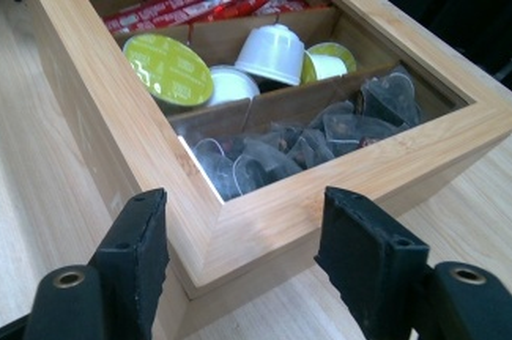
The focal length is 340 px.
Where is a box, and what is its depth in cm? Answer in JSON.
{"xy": [241, 240], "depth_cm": 11.8}
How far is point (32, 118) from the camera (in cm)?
23.8
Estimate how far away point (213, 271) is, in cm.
10.9
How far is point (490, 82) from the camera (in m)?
0.401
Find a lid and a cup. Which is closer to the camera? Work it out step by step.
Lid: pixel (170, 68), depth ≈ 18.8 cm
Cup: pixel (270, 59), depth ≈ 21.7 cm
Compare the depths: 18.8 < 21.7
Closer to the camera: lid
